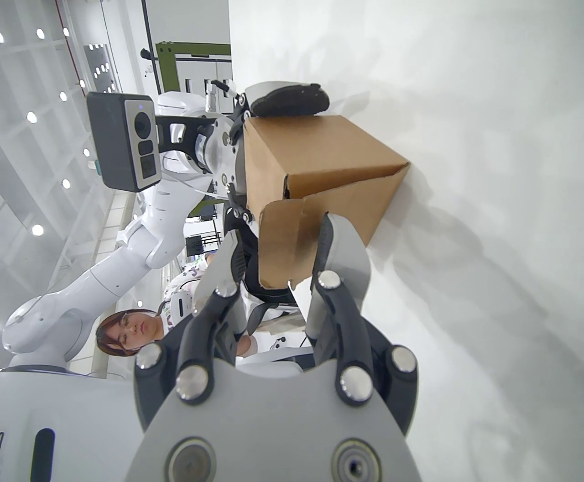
### Can you see whether pixel x=88, y=188 or pixel x=427, y=261 is farther from the camera?
pixel x=88, y=188

### Judging by depth only, is pixel x=77, y=65 nearer to the viewer than pixel x=281, y=37?
no

### How far is pixel x=407, y=218 from where the picture was taken? (Unit: centimeters) Roughly is fine. Digits only.
14

### Please tell me the depth of pixel x=308, y=42 as seen from the camera. (Unit: centimeters) Roughly is fine. Digits only.
20

### If you stretched a string from pixel x=427, y=261 straight to pixel x=407, y=218, how long would it be? (Unit: centimeters) Roughly is fine. Digits only.
3

### distance camera pixel x=336, y=281
(Unit: centimeters) Roughly is fine. Digits only.
8

### Distance, pixel x=336, y=281 to pixel x=281, y=37? (Unit: centimeters) Roughly is fine. Digits only.
29

